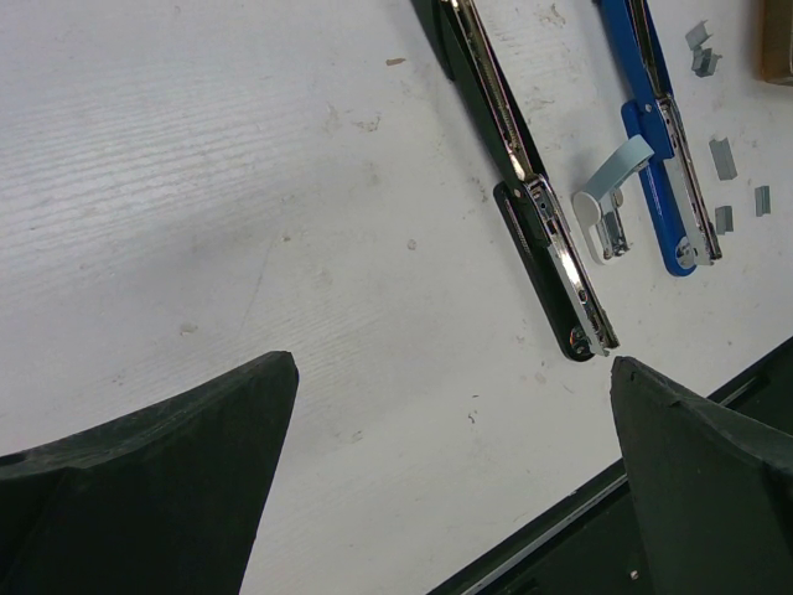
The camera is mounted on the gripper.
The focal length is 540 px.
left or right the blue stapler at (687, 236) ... Right.
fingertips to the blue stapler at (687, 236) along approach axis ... 24.1 cm.
